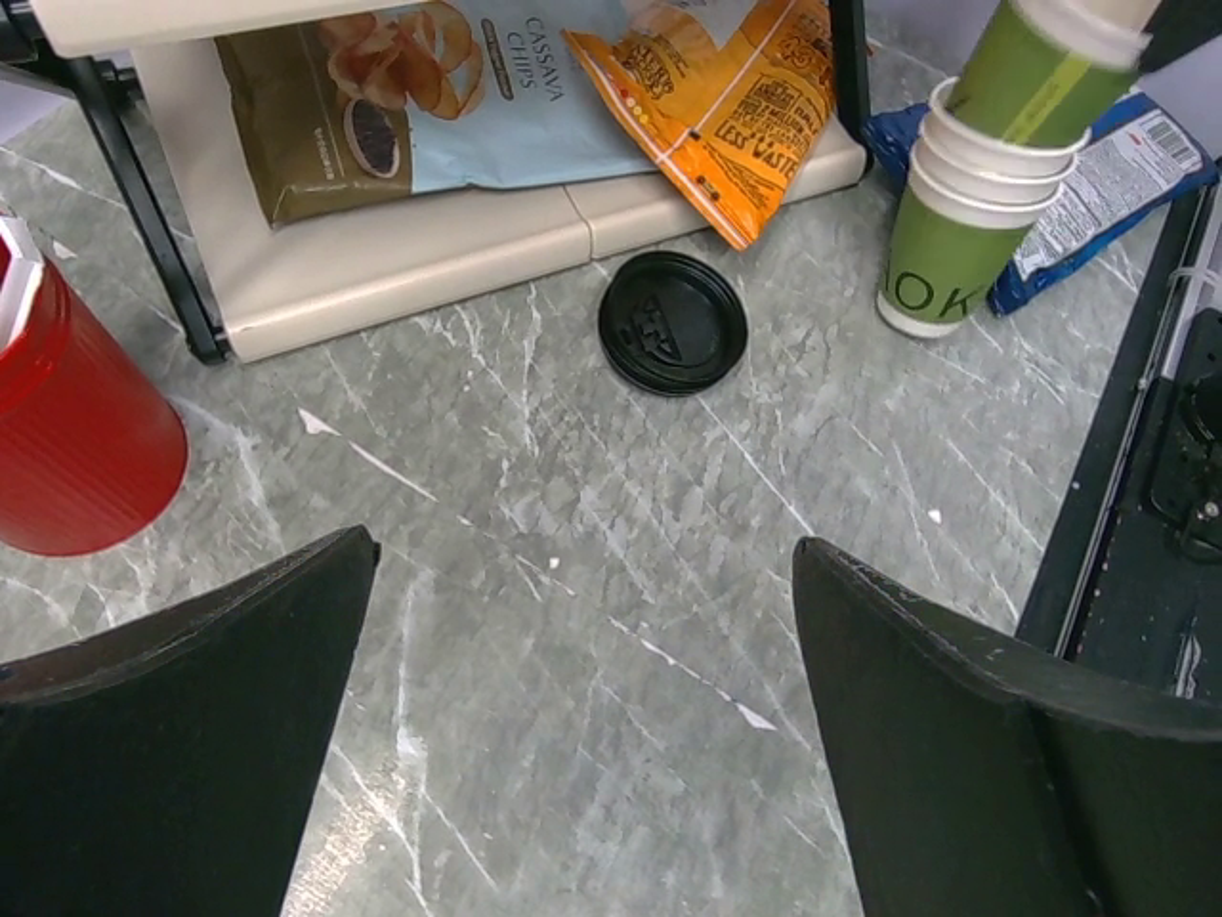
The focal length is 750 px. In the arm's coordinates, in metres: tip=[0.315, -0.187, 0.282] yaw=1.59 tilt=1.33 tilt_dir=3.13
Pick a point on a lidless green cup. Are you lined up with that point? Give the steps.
Lidless green cup: pixel (1051, 65)
Where the gripper would land if lowered straight down: (533, 716)
Offset right in the picture ≈ 0.225 m
Offset up in the picture ≈ 0.278 m
Picture right, in the arm's axes = (cos(yaw), sin(yaw)) = (cos(1.59), sin(1.59)) = (-0.019, 1.000)
Picture up, in the arm's axes = (-sin(yaw), cos(yaw)) = (-1.000, -0.019)
Move = offset right × picture right + offset up × picture up = 0.225 × (-0.019, 1.000) + 0.278 × (-1.000, -0.019) = (-0.282, 0.220) m
Target = tip + move = (0.315, -0.187) + (-0.282, 0.220) = (0.033, 0.033) m
Length of the move = √((-0.282)² + 0.220²) = 0.358 m
Lined up (within 0.02 m)? 0.358 ≥ 0.02, so no
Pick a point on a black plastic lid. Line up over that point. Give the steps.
Black plastic lid: pixel (673, 319)
Where the gripper would land if lowered straight down: (533, 716)
Offset right in the picture ≈ 0.075 m
Offset up in the picture ≈ 0.237 m
Picture right, in the arm's axes = (cos(yaw), sin(yaw)) = (cos(1.59), sin(1.59)) = (-0.019, 1.000)
Picture up, in the arm's axes = (-sin(yaw), cos(yaw)) = (-1.000, -0.019)
Move = offset right × picture right + offset up × picture up = 0.075 × (-0.019, 1.000) + 0.237 × (-1.000, -0.019) = (-0.238, 0.070) m
Target = tip + move = (0.315, -0.187) + (-0.238, 0.070) = (0.077, -0.117) m
Length of the move = √((-0.238)² + 0.070²) = 0.248 m
Already lined up (within 0.02 m)? 0.248 ≥ 0.02, so no
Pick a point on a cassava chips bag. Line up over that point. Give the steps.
Cassava chips bag: pixel (392, 104)
Where the gripper would land if lowered straight down: (533, 716)
Offset right in the picture ≈ -0.108 m
Offset up in the picture ≈ 0.346 m
Picture right, in the arm's axes = (cos(yaw), sin(yaw)) = (cos(1.59), sin(1.59)) = (-0.019, 1.000)
Picture up, in the arm's axes = (-sin(yaw), cos(yaw)) = (-1.000, -0.019)
Move = offset right × picture right + offset up × picture up = -0.108 × (-0.019, 1.000) + 0.346 × (-1.000, -0.019) = (-0.344, -0.115) m
Target = tip + move = (0.315, -0.187) + (-0.344, -0.115) = (-0.029, -0.302) m
Length of the move = √((-0.344)² + (-0.115)²) = 0.363 m
Already lined up (within 0.02 m)? 0.363 ≥ 0.02, so no
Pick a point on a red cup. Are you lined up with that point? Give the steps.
Red cup: pixel (90, 438)
Where the gripper would land if lowered straight down: (533, 716)
Offset right in the picture ≈ -0.204 m
Offset up in the picture ≈ 0.100 m
Picture right, in the arm's axes = (cos(yaw), sin(yaw)) = (cos(1.59), sin(1.59)) = (-0.019, 1.000)
Picture up, in the arm's axes = (-sin(yaw), cos(yaw)) = (-1.000, -0.019)
Move = offset right × picture right + offset up × picture up = -0.204 × (-0.019, 1.000) + 0.100 × (-1.000, -0.019) = (-0.096, -0.206) m
Target = tip + move = (0.315, -0.187) + (-0.096, -0.206) = (0.219, -0.393) m
Length of the move = √((-0.096)² + (-0.206)²) = 0.227 m
Lined up (within 0.02 m)? 0.227 ≥ 0.02, so no
